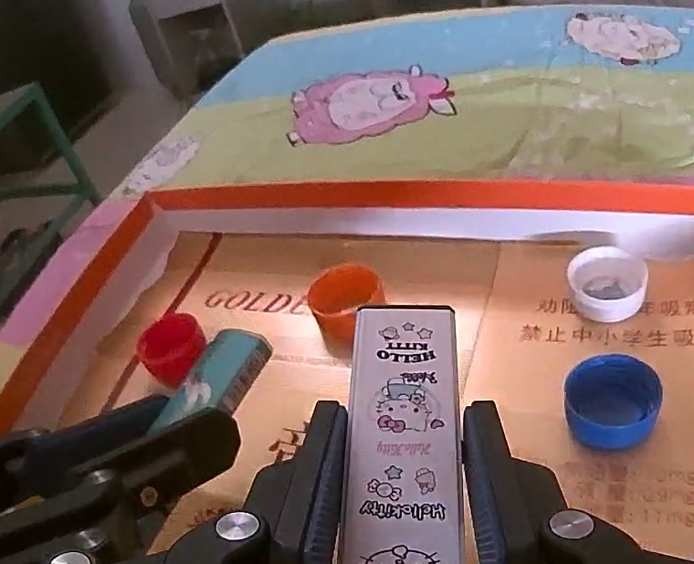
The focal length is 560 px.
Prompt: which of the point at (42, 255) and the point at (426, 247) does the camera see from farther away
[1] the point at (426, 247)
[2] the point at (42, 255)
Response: 2

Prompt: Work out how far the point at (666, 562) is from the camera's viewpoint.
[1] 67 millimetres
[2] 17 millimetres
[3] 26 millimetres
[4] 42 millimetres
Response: 1

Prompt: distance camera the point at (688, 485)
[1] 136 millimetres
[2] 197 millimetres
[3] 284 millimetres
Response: 1

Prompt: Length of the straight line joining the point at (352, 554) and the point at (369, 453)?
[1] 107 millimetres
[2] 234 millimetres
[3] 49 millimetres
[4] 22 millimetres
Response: 4

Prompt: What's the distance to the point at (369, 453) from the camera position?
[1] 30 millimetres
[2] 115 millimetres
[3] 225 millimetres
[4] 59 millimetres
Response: 2

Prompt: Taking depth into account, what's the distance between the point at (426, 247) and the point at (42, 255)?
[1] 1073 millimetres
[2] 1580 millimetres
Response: 2

